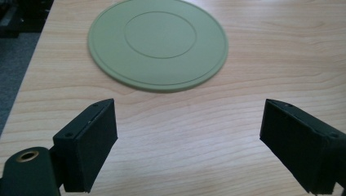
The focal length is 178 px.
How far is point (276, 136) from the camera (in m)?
0.086
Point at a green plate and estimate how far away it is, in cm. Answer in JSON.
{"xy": [158, 44], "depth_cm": 19.4}
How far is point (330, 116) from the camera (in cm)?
17.1
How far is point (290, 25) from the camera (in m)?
0.249
